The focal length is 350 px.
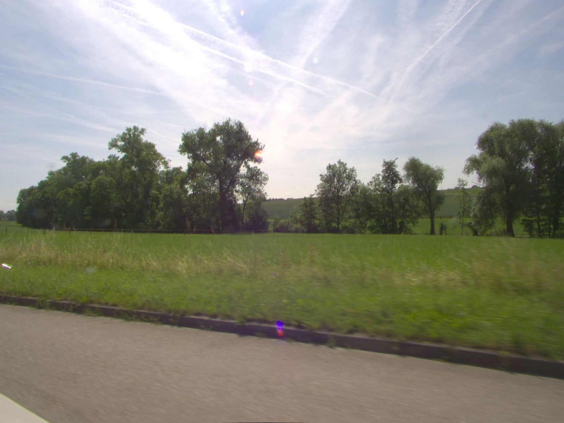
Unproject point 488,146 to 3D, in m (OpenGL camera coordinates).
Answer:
(37.13, 11.31, -64.65)

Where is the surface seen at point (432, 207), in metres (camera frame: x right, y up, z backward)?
(30.01, 0.80, -70.86)

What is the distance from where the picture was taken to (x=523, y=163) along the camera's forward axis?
198ft

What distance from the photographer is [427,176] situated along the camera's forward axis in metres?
66.1

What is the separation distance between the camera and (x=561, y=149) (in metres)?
61.7

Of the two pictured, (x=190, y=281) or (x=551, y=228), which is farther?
(x=551, y=228)

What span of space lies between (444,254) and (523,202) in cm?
4574

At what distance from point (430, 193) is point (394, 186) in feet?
23.4

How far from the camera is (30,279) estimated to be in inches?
271

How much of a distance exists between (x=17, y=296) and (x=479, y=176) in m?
72.0

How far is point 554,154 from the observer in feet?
186

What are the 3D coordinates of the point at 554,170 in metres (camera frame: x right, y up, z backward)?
(43.54, 6.24, -57.84)

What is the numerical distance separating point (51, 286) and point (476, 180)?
70066 millimetres

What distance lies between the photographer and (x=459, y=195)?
222 feet

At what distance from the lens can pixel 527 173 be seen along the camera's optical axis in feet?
189

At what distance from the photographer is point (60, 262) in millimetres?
8687

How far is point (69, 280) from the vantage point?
6.55 metres

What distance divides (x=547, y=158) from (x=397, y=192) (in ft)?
77.1

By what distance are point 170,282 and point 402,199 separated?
74.7m

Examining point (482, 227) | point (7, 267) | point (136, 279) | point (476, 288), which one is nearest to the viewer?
point (476, 288)

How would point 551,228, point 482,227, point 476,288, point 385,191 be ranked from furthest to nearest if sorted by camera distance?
1. point 385,191
2. point 482,227
3. point 551,228
4. point 476,288

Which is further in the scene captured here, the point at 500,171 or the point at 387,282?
the point at 500,171

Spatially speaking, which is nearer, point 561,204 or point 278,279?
point 278,279
